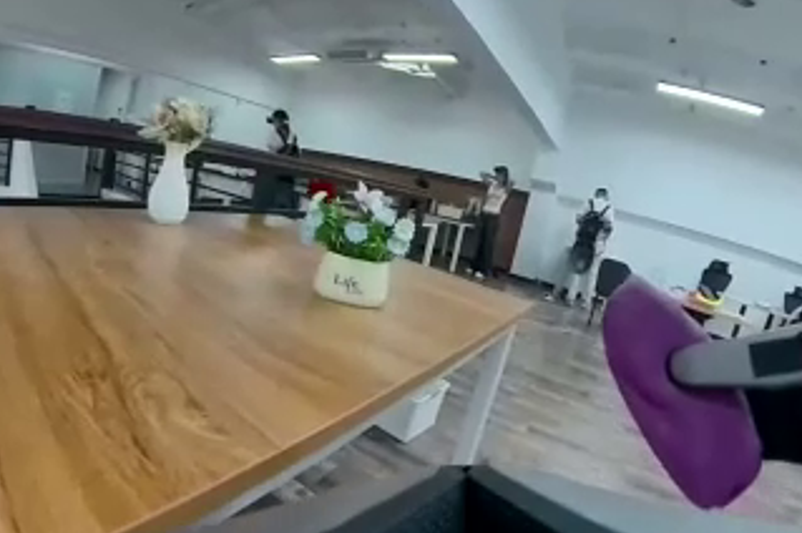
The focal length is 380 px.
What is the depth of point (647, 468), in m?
1.66
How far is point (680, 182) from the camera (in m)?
4.64
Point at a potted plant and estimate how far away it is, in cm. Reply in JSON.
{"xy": [360, 230], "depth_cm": 57.5}
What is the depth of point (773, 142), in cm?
412.8
